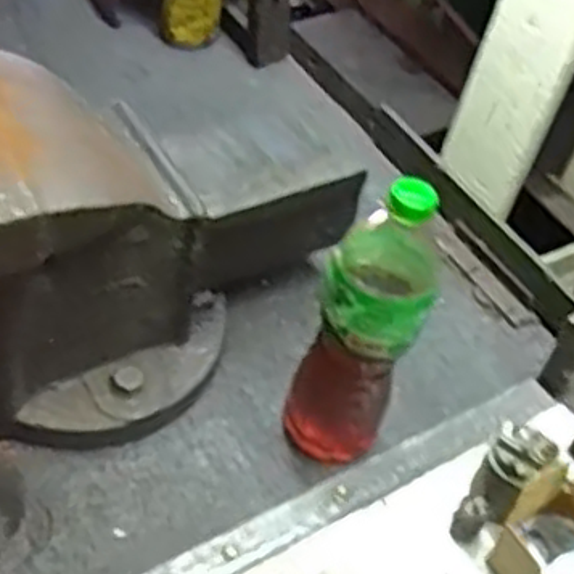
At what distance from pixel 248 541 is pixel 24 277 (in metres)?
0.261

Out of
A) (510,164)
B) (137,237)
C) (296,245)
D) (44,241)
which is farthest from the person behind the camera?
(510,164)

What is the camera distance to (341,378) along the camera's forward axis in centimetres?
74.0

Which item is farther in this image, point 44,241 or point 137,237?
point 137,237

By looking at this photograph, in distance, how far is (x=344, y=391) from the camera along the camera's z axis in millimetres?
748

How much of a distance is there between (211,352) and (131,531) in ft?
0.534

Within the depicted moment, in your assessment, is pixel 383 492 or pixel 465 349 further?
pixel 465 349

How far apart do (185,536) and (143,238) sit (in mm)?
237

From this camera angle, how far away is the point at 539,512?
0.709m

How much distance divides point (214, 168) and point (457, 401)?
1.016 ft

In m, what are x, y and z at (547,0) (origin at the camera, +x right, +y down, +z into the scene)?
(0.263, -0.290, 0.956)

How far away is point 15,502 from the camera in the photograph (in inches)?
28.63

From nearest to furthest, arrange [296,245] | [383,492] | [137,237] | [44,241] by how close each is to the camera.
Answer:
[44,241]
[137,237]
[383,492]
[296,245]

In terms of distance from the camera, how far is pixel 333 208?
845mm

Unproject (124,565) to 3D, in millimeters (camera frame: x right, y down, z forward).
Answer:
(-123, 208, 725)

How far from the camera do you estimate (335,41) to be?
1.478 metres

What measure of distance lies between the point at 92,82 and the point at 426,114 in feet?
1.761

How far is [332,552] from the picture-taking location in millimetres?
719

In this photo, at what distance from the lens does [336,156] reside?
0.823 meters

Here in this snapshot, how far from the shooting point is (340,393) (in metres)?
0.753

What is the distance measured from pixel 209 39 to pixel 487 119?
1.169ft

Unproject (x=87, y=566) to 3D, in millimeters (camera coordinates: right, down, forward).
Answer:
(-150, 208, 717)

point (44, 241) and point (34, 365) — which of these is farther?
point (34, 365)
